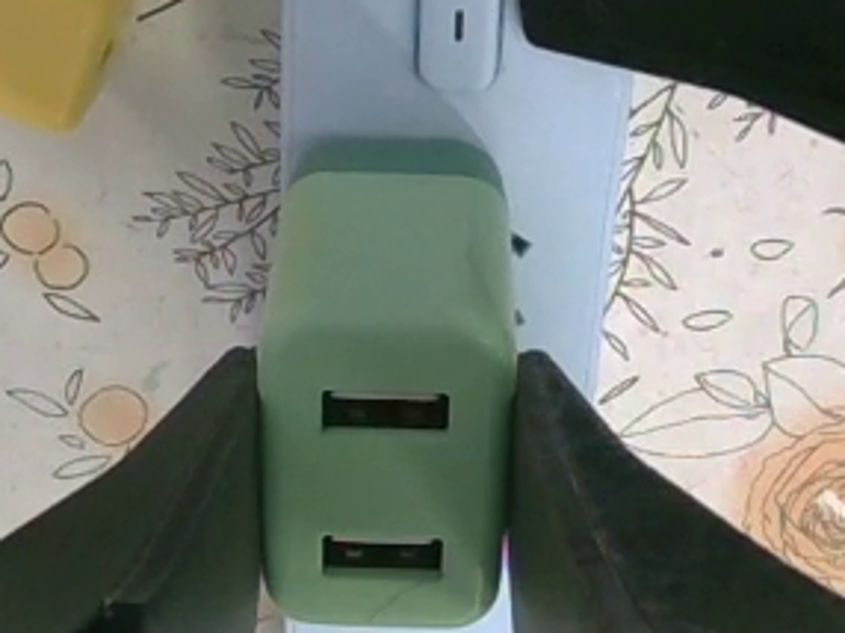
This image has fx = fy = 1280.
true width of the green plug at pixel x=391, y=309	2.4 centimeters
